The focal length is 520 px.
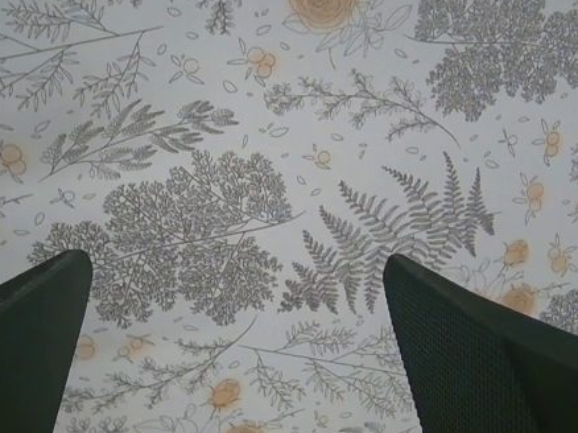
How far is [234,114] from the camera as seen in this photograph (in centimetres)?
28.9

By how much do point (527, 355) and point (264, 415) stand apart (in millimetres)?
289

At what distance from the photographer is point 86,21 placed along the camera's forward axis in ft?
0.833

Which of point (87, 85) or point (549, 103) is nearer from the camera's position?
point (87, 85)

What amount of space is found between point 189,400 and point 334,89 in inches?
8.30

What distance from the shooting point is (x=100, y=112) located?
267 mm

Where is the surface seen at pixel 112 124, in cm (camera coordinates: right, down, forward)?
(-9.5, -4.9, 27.0)

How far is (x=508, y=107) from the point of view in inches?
13.54

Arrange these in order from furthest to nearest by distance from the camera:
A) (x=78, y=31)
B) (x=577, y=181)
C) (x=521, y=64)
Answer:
(x=577, y=181) → (x=521, y=64) → (x=78, y=31)

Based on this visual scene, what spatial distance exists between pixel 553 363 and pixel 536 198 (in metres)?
0.321

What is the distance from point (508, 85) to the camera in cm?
34.0

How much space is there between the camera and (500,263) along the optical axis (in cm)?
37.2

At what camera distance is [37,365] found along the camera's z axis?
0.362ft

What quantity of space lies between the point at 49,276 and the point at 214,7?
0.201 m

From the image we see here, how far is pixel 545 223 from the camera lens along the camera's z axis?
1.233 feet

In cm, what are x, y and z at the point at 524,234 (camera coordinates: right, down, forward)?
(16.1, 1.2, 37.2)

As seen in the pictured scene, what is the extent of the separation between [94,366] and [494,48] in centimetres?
31.2

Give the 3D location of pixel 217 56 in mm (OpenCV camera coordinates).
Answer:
(-40, -88, 279)

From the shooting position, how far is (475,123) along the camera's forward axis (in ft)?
1.113

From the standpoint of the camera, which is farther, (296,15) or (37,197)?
(296,15)

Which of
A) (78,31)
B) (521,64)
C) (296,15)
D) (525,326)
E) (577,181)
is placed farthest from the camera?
(577,181)

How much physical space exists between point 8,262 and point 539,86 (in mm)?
342
